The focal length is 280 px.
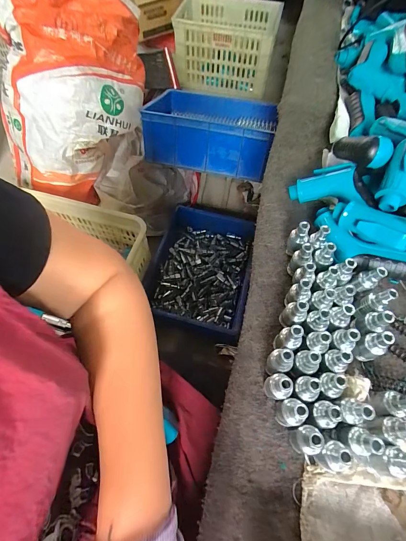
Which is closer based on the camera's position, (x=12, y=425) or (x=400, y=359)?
(x=12, y=425)

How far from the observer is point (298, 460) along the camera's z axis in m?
0.253

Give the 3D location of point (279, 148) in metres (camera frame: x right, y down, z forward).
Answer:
(0.123, -0.197, 0.456)

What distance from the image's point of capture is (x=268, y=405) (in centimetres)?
27.6

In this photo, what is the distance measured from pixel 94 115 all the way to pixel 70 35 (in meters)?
0.163

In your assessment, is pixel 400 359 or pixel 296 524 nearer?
pixel 296 524

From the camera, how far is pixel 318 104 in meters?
0.481

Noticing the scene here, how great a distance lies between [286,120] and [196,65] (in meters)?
1.172

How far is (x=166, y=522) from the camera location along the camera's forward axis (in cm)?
17.2

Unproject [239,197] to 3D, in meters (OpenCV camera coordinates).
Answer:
(0.144, -0.288, 1.119)

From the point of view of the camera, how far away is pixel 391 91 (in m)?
0.469

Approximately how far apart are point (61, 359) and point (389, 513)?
29.4cm

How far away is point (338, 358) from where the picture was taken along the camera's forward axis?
0.258m

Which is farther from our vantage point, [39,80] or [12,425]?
[39,80]

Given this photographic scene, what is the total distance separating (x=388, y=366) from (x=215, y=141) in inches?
26.14

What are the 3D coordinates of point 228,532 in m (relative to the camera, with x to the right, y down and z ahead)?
(0.020, 0.213, 0.229)

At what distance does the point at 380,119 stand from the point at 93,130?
69.1cm

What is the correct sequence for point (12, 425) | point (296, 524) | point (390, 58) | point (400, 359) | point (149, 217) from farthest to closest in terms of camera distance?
1. point (149, 217)
2. point (390, 58)
3. point (400, 359)
4. point (296, 524)
5. point (12, 425)

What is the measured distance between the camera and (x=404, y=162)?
0.320 m

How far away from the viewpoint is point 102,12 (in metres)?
0.651

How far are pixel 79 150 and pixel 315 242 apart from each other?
70.6cm

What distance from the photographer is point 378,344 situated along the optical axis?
27.1cm

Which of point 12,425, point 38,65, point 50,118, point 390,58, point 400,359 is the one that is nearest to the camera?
point 12,425
